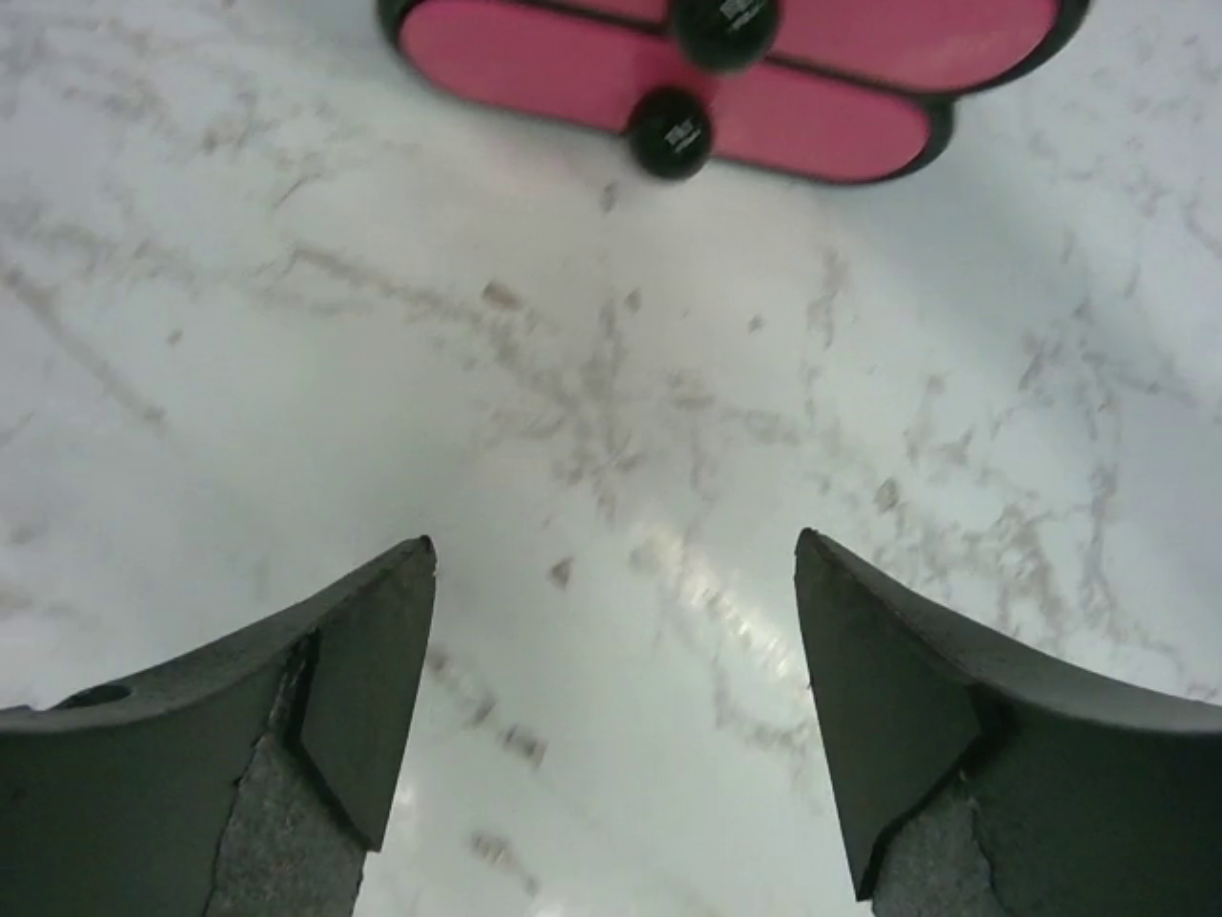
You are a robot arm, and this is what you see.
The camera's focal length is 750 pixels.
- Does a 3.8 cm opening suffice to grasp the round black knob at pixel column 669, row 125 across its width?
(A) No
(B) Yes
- (B)
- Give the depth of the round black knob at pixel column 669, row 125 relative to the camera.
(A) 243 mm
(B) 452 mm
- (A)
